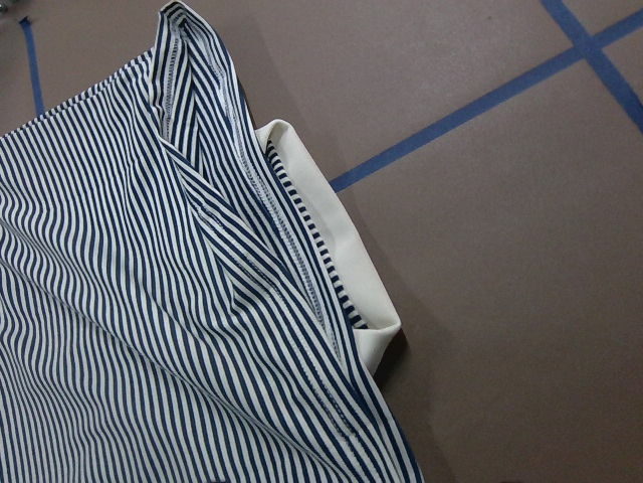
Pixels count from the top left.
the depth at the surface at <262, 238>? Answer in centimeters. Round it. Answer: 31cm.
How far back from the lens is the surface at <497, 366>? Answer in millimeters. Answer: 245mm.
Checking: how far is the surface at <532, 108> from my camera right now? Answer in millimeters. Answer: 271mm.
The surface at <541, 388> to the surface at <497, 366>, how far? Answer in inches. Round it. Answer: 1in.
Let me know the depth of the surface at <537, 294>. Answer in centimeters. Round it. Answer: 25cm.
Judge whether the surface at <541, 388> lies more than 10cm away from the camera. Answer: Yes.
